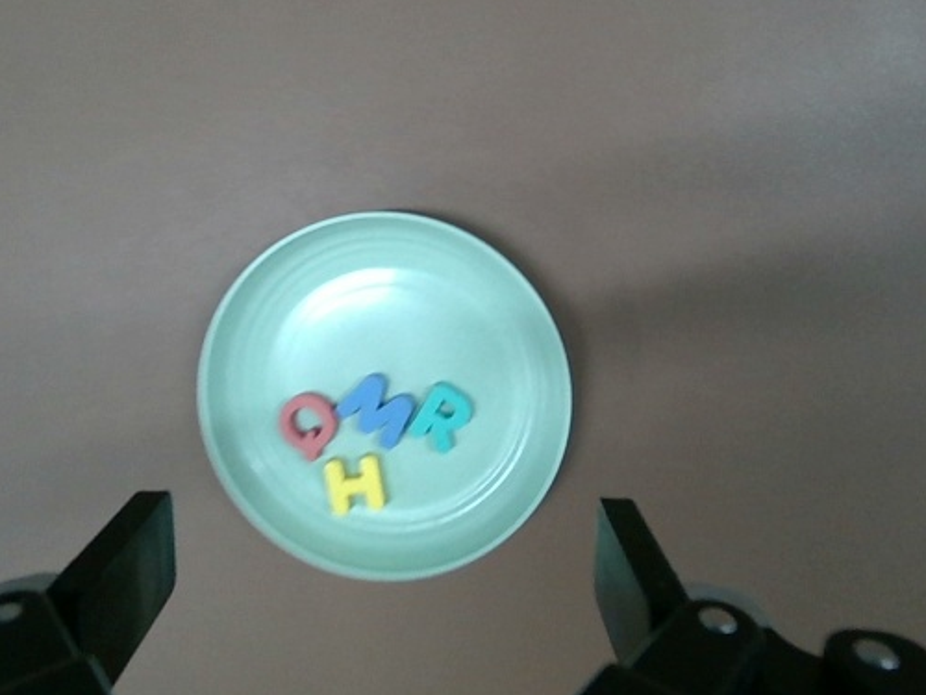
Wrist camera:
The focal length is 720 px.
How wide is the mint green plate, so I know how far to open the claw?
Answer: 7.9 in
